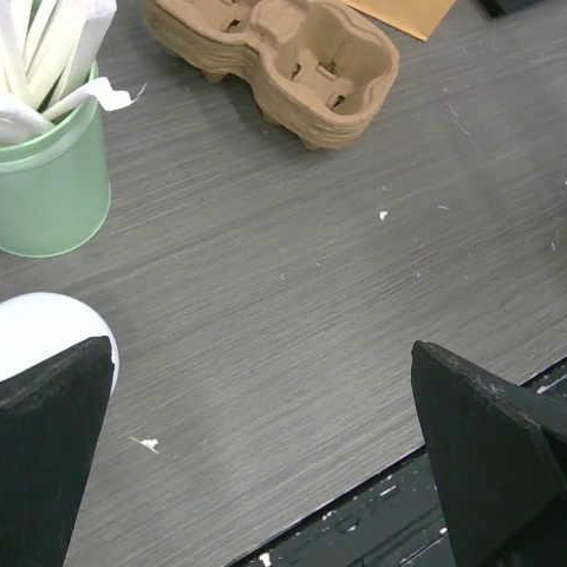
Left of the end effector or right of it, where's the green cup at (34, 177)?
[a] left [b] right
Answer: a
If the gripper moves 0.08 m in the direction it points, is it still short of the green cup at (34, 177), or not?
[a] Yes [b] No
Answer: a
